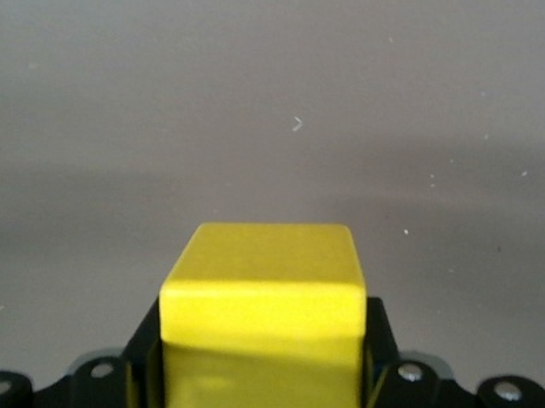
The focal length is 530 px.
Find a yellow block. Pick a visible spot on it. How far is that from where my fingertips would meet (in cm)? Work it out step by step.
Where the fingertips would meet: pixel (273, 326), depth ≈ 16.4 cm
Yellow block: pixel (260, 301), depth ≈ 12.5 cm
Ahead = object depth - fingertip depth = 12.5 - 16.4 = -3.9 cm
Right of the fingertips ≈ -0.1 cm
Down from the fingertips ≈ -2.0 cm
Distance = √(ahead² + right² + down²) = √((-3.9)² + (-0.1)² + (-2.0)²) = 4.4 cm
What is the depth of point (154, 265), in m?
0.355
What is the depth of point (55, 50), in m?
0.326
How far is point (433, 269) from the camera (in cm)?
35.2
